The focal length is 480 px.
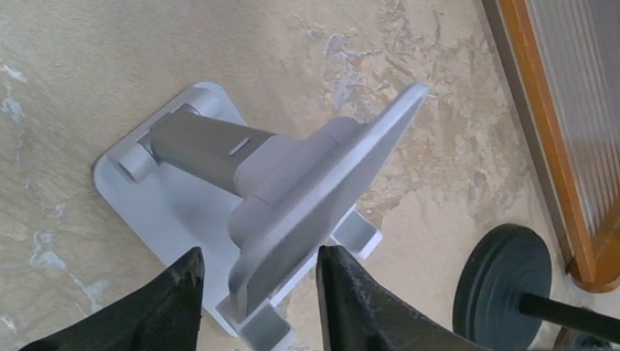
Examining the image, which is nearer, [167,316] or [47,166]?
[167,316]

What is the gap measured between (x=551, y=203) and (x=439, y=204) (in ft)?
0.464

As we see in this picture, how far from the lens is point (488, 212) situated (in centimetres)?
35.2

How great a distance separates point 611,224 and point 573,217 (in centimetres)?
10.8

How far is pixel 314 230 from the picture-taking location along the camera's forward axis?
0.347 ft

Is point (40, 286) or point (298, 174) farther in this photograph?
point (40, 286)

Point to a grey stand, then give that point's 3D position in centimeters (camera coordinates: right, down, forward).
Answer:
(173, 194), at (-5.8, 0.8, 19.8)

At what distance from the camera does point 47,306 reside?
178 millimetres

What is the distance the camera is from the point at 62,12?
0.167 m

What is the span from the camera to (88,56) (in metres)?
0.175

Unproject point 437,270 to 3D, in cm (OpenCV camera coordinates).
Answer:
(8.6, 6.5, 32.4)

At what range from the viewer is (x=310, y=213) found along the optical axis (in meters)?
0.094

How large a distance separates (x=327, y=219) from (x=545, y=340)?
420 millimetres

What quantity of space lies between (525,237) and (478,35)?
6.04 inches

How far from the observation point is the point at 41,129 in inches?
6.62

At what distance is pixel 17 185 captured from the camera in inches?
6.54

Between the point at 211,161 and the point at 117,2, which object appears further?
the point at 117,2

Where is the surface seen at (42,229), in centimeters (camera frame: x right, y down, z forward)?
(-10.0, 2.0, 17.3)
